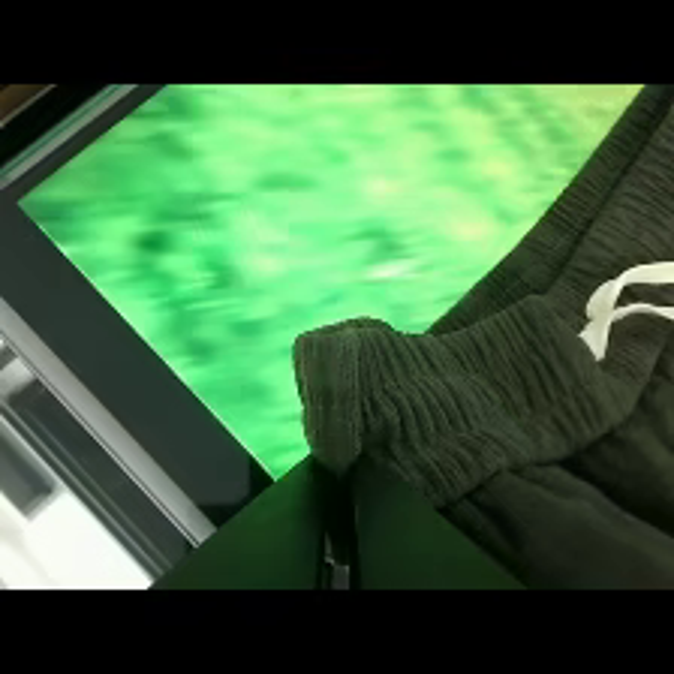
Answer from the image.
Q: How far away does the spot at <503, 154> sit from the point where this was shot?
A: Its depth is about 32.1 centimeters.
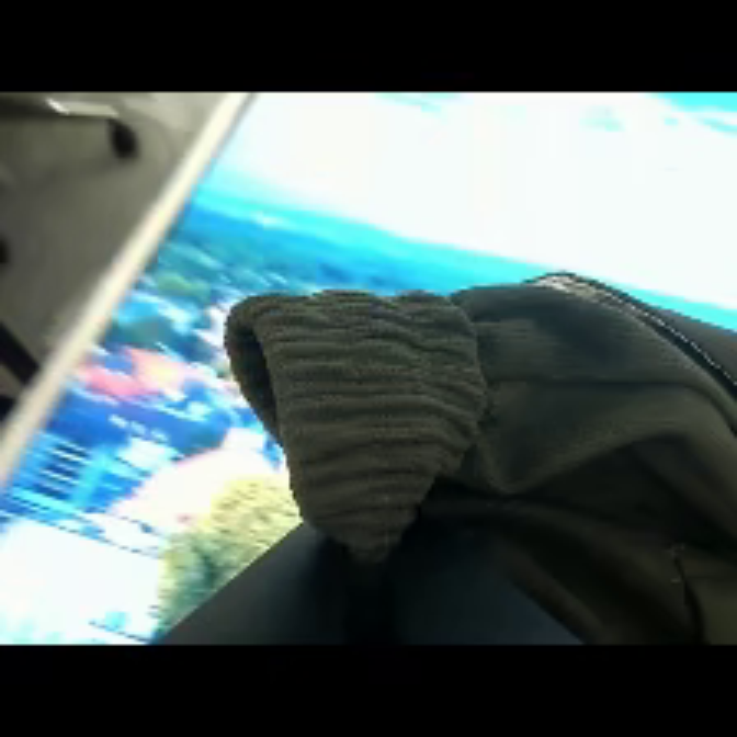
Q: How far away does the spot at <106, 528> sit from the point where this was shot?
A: Its depth is about 51.2 centimeters.
